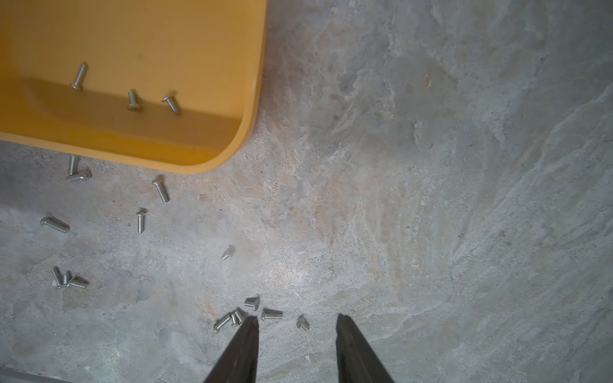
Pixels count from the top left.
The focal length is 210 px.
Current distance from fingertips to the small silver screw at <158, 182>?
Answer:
201 millimetres.
